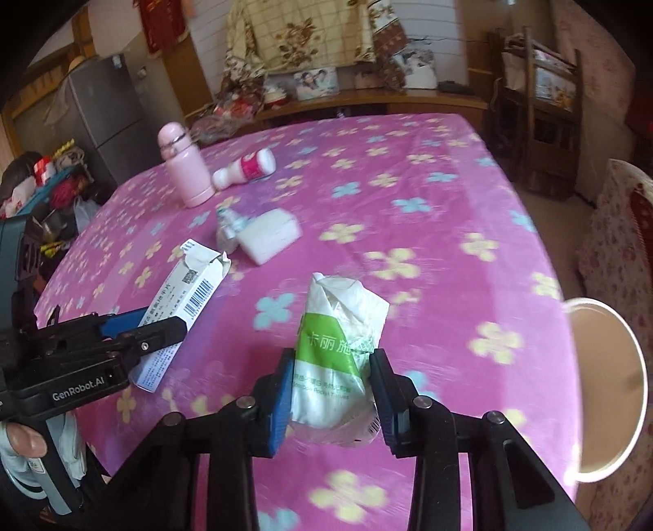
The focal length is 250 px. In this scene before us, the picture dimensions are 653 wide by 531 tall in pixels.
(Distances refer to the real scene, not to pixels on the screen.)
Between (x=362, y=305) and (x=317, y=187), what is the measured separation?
0.276 metres

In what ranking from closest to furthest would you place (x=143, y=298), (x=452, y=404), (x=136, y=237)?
(x=452, y=404) → (x=143, y=298) → (x=136, y=237)

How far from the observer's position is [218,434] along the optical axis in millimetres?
61

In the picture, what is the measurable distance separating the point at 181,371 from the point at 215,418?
166mm

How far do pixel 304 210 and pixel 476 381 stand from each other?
0.268 m

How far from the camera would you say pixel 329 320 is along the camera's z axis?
0.113 metres

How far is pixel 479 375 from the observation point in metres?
0.149

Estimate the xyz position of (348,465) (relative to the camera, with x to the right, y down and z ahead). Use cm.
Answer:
(1.1, 11.3, 13.1)

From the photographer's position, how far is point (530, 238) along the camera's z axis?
214mm

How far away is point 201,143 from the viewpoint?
1.241 metres

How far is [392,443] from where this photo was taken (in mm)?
68

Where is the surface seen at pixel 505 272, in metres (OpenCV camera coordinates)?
(0.165, -0.015, 0.195)

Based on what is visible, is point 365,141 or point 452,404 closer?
point 452,404

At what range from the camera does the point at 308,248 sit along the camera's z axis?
0.860ft

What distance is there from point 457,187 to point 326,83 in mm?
1377

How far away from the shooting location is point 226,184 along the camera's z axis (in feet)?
1.324

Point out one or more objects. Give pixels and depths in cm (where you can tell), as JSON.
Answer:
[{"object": "crumpled wrapper", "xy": [229, 229], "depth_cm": 26.6}, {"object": "white foam block", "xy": [272, 235], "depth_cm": 24.9}, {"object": "pink flask", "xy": [184, 168], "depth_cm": 34.3}, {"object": "green-and-white tissue pack", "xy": [339, 327], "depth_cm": 11.1}, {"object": "small white-and-pink bottle", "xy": [245, 168], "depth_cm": 37.5}, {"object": "round white-rimmed container", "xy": [641, 360]}]

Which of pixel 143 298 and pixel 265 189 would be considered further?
pixel 265 189
